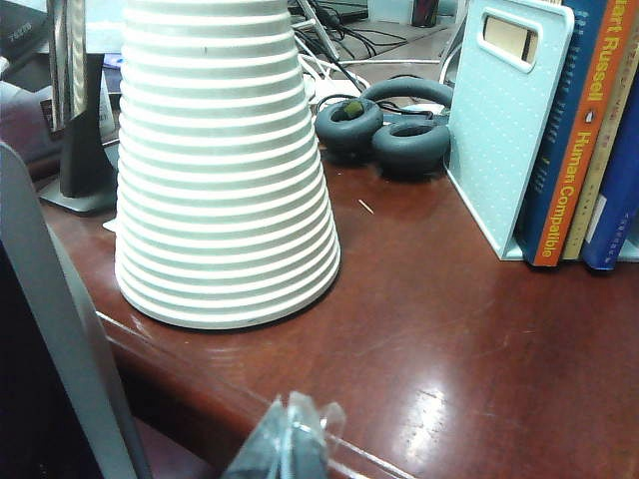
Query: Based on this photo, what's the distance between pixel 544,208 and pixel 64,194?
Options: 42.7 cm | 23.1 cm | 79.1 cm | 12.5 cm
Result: 42.7 cm
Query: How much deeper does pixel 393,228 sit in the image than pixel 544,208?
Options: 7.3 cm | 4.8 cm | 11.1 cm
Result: 7.3 cm
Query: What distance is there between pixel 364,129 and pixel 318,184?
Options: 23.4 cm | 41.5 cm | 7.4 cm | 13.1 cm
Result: 23.4 cm
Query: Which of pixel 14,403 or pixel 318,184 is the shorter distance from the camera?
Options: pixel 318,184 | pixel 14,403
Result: pixel 14,403
